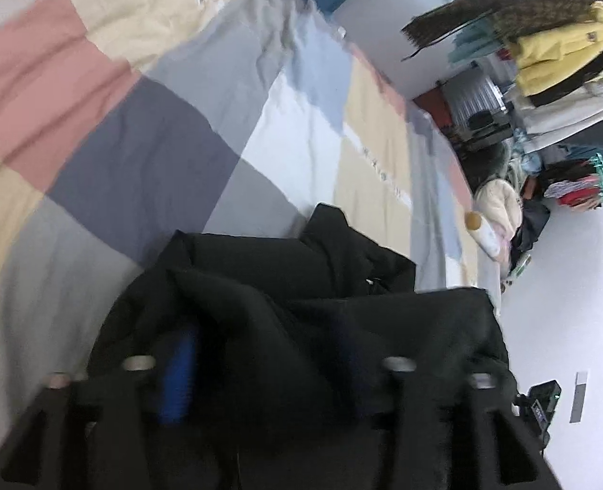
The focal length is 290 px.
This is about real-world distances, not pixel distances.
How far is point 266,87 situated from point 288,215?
0.190 meters

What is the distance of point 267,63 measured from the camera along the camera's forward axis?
0.376 meters

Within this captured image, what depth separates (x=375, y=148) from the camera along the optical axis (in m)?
0.551

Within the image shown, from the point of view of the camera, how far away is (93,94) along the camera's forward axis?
8.29 inches

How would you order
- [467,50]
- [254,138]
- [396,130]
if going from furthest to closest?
1. [467,50]
2. [396,130]
3. [254,138]

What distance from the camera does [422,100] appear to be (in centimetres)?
193.3

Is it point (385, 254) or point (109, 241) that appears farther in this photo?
point (385, 254)

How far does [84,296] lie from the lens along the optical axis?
183 mm

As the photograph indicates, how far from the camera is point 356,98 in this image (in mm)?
531

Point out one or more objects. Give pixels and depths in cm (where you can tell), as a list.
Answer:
- white floor (581, 324)
- bottle (483, 233): 85.7 cm
- black garment (319, 262): 32.0 cm
- yellow jacket (567, 52)

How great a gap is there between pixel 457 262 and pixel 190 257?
707 mm

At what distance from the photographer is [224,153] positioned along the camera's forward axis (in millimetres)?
309

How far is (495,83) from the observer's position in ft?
5.193

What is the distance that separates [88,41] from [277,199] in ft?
0.988

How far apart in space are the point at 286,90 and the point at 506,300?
2178 millimetres

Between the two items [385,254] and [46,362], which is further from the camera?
[385,254]

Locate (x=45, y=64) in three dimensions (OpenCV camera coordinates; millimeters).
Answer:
(-242, -175, 158)

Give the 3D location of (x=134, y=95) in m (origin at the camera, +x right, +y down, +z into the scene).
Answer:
(-0.174, -0.159, 0.244)
